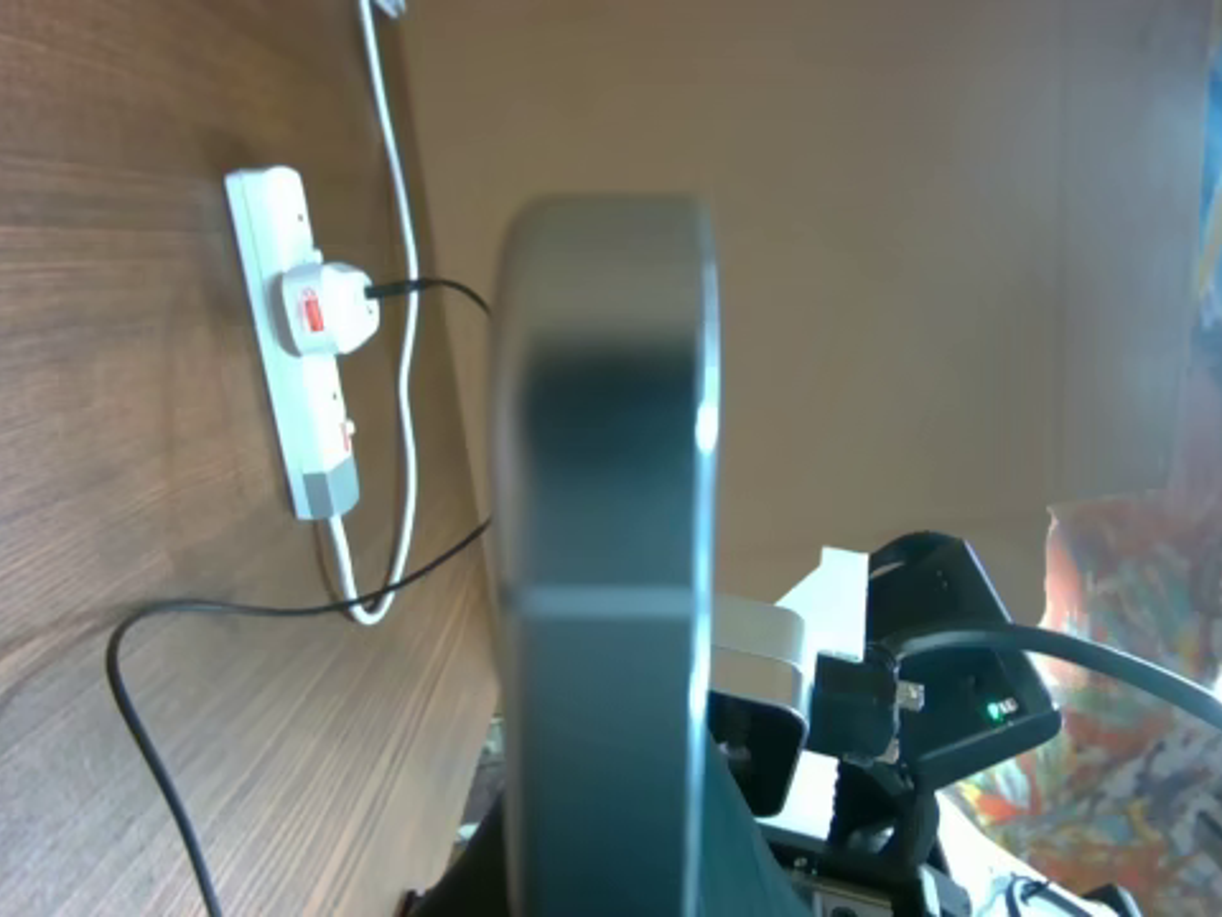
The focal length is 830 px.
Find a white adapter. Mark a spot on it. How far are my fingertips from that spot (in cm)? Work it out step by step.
Where the fingertips would meet: at (623, 753), depth: about 9.5 cm
White adapter: at (314, 309), depth: about 44.1 cm
Ahead = object depth - fingertip depth = 44.1 - 9.5 = 34.6 cm
Right of the fingertips: about -16.9 cm
Down from the fingertips: about -11.5 cm
Total distance = sqrt(ahead^2 + right^2 + down^2) = sqrt(34.6^2 + (-16.9)^2 + (-11.5)^2) = 40.2 cm
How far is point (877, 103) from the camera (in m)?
0.79
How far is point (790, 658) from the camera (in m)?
0.15
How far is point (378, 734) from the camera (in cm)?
58.3
